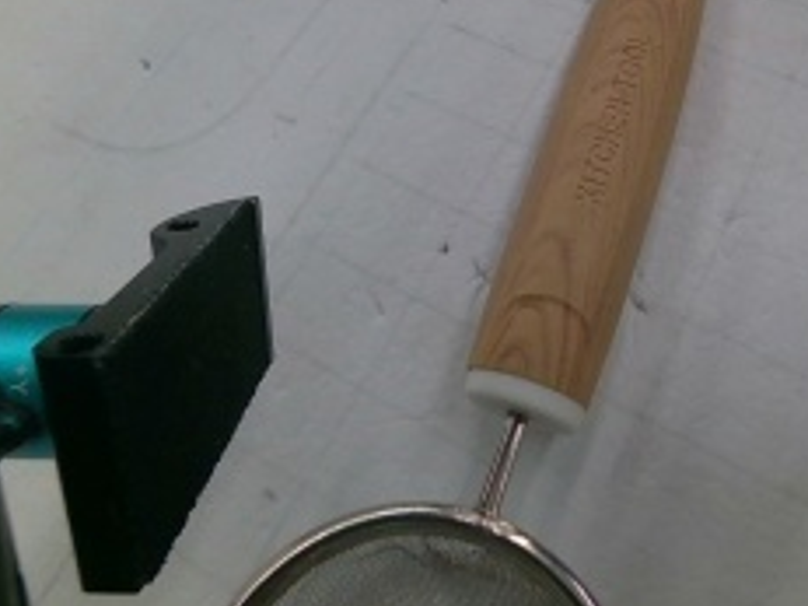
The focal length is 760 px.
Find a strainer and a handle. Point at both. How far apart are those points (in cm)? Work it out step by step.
Strainer: at (410, 562), depth ≈ 12.9 cm
Handle: at (564, 274), depth ≈ 12.7 cm
Gap across the image ≈ 5.5 cm
Depth gap = 12.9 − 12.7 = 0.2 cm
Straight-line distance = √(gap across the image² + depth gap²) = √(5.5² + 0.2²) = 5.5 cm
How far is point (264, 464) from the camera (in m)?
0.137
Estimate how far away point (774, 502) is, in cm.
12.8
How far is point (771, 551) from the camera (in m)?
0.125
